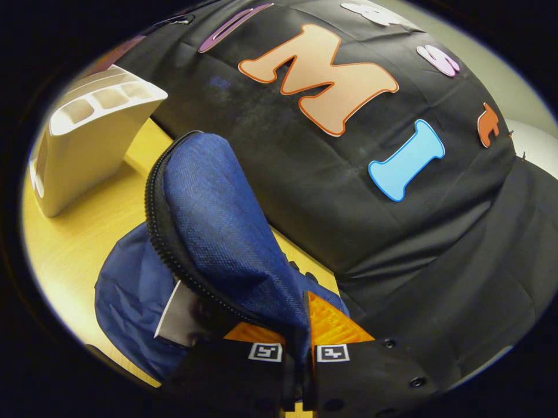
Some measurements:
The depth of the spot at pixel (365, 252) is 0.572 metres.
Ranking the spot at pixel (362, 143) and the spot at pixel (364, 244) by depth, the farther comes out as the spot at pixel (364, 244).
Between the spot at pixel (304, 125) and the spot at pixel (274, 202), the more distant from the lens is the spot at pixel (274, 202).
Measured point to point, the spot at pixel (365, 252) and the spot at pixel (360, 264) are 0.066 metres apart.
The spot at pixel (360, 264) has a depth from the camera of 0.599 metres.
